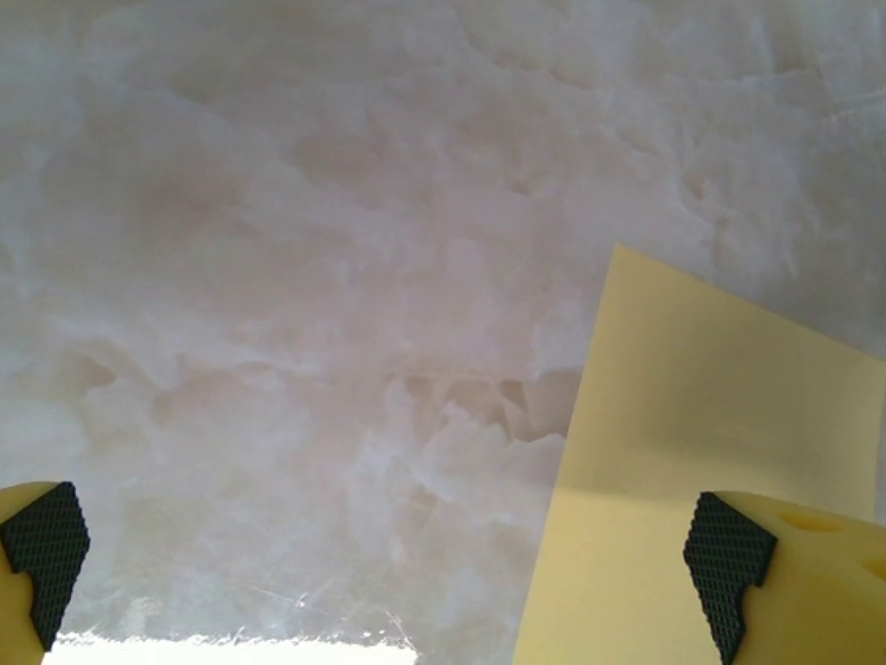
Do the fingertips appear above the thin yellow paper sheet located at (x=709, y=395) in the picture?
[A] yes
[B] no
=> [B]
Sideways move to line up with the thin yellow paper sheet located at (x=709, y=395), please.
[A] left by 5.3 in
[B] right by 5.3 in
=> [B]
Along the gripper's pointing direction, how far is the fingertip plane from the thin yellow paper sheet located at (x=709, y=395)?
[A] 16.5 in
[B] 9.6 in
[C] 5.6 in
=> [C]
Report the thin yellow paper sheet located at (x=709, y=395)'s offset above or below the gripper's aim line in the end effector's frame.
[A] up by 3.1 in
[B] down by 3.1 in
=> [B]
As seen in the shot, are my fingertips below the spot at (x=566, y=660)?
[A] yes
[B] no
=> [B]
